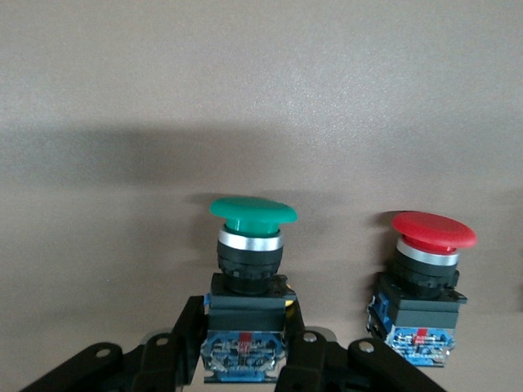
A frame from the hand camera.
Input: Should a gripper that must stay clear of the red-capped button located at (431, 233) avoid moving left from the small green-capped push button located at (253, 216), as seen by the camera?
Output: no
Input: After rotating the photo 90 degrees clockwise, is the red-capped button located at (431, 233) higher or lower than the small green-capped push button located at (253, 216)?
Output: lower
